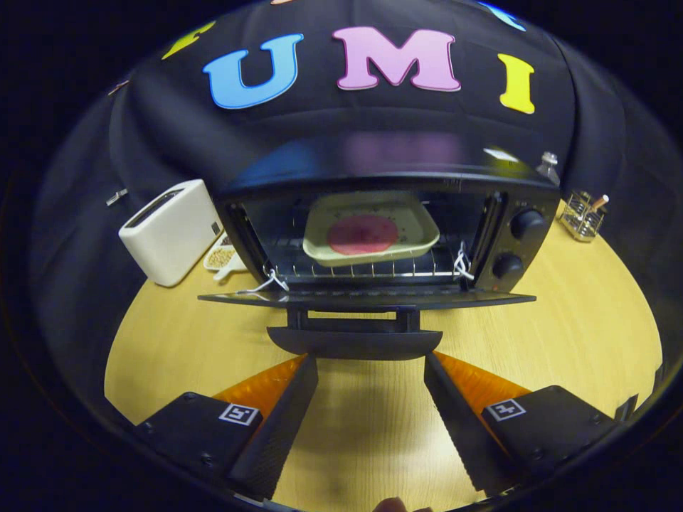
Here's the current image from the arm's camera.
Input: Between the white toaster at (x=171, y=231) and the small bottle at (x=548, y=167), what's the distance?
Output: roughly 28 in
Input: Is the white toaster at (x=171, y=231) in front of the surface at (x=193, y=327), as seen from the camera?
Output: No.
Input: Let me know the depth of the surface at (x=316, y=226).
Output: 11 in or so.
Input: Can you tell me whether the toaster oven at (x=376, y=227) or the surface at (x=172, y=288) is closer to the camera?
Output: Pretty sure it's the toaster oven at (x=376, y=227).
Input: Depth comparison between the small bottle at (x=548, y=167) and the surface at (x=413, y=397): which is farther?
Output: The small bottle at (x=548, y=167) is further.
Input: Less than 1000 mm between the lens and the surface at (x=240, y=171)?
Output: Yes.
